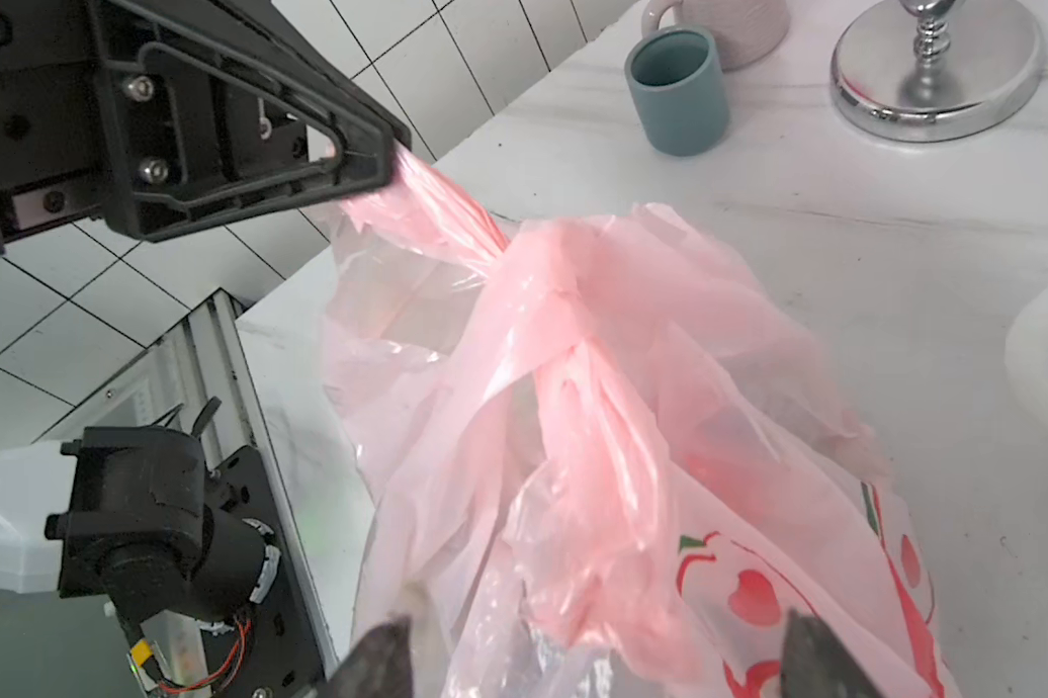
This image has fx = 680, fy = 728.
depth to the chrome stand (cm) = 51
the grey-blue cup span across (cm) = 7
